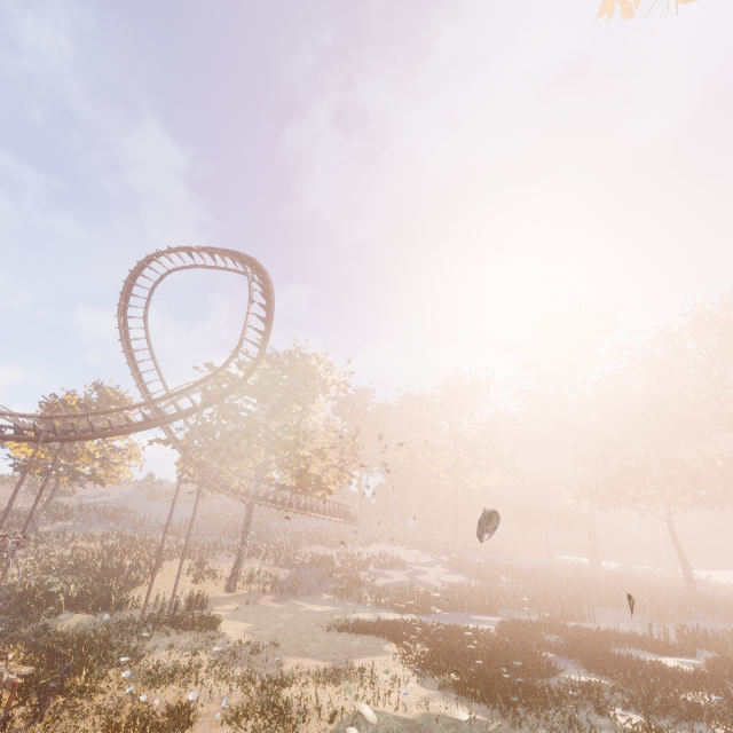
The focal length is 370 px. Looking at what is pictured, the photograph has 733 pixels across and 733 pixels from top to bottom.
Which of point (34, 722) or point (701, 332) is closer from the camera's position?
point (34, 722)

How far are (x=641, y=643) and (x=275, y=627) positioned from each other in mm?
18655

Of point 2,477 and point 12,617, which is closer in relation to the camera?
point 12,617

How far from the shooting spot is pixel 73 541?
121 ft

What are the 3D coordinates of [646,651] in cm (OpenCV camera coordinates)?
(1350, 1372, 1767)

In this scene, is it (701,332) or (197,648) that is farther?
(701,332)

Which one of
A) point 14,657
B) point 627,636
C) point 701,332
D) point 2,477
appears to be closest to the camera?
point 14,657

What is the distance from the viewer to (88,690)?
34.8ft

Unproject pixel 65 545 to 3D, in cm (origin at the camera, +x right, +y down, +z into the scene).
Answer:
(-2820, 1681, 3438)

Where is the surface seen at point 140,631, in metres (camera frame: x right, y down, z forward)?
(-9.25, 10.85, 14.99)

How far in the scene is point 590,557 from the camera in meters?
52.5

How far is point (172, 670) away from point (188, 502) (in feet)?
194

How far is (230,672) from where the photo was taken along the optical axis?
517 inches

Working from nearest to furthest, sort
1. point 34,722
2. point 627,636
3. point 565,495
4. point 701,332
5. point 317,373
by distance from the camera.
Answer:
point 34,722 < point 627,636 < point 317,373 < point 701,332 < point 565,495

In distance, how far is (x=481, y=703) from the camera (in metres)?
9.76

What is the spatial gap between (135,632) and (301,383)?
20.7 meters

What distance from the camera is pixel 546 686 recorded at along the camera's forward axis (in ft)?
35.1

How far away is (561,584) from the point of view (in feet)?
124

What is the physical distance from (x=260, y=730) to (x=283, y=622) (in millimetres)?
12325

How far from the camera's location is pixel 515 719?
873 centimetres

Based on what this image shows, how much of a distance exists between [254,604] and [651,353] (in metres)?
55.3

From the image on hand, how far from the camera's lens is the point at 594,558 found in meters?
51.8

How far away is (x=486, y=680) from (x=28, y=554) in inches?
1514
